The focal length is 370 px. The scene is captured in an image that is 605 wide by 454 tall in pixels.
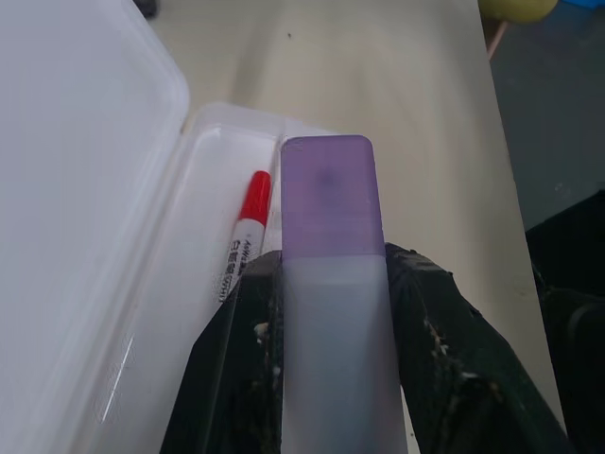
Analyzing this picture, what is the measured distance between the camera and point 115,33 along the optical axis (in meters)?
0.153

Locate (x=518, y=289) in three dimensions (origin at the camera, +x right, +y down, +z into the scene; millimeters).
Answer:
(117, 33, 200)

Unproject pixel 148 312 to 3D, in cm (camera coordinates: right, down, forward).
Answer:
(-6.2, 3.4, 15.0)

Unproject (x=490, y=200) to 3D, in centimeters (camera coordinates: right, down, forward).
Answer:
(11.7, -1.7, 23.1)

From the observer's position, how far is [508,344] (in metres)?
0.063

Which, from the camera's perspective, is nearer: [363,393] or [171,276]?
[363,393]

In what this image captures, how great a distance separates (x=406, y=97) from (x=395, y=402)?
0.238 meters

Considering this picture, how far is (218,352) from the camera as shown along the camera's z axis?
64mm

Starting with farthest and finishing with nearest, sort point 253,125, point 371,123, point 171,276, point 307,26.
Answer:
1. point 307,26
2. point 371,123
3. point 253,125
4. point 171,276

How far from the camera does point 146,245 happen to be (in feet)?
0.536

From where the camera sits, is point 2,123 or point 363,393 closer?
point 363,393

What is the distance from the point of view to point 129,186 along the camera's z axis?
15.7cm

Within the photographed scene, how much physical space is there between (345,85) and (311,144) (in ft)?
0.578

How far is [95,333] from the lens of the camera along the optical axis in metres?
0.138

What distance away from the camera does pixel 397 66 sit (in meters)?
0.289

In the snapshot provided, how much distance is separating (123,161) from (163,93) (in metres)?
0.047

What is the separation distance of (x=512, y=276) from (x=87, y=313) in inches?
8.12

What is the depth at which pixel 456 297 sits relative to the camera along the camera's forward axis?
0.232ft

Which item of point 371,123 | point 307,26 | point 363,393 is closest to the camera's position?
point 363,393

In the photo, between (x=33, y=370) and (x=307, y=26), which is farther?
(x=307, y=26)

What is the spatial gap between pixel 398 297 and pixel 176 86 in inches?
6.39

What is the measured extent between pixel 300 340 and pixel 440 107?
24.4 cm

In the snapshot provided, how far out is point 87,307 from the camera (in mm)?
134
